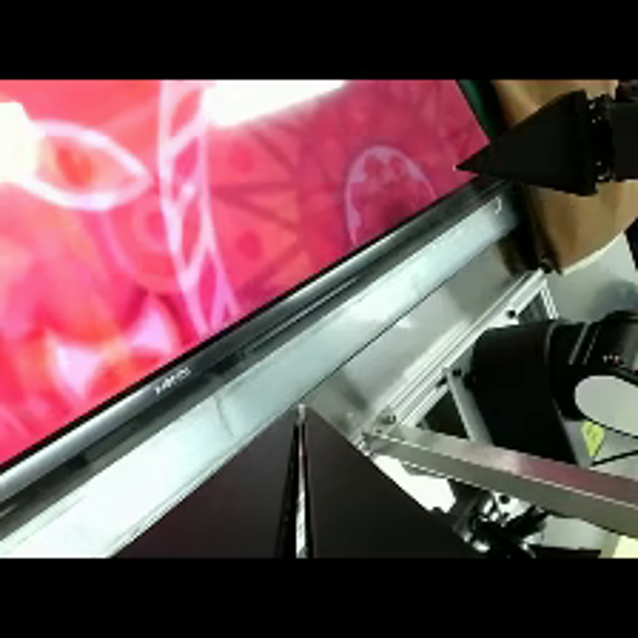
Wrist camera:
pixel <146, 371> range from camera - 43 centimeters.
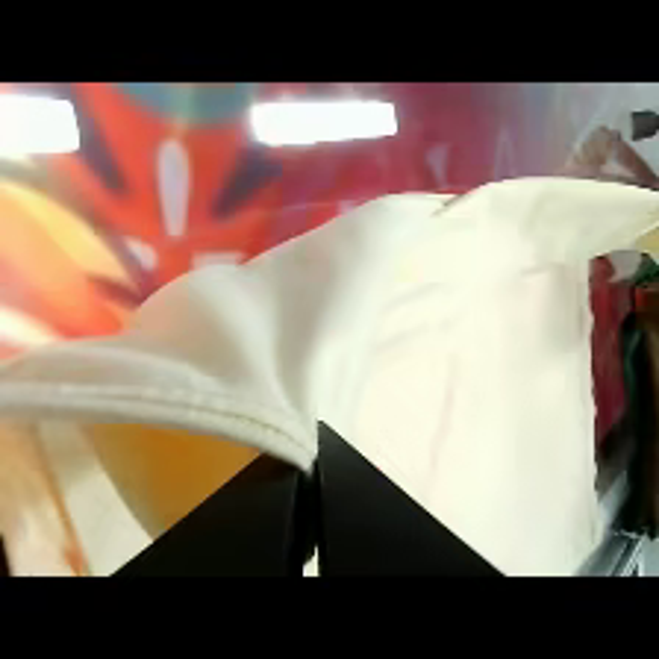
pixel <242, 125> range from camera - 37 centimeters.
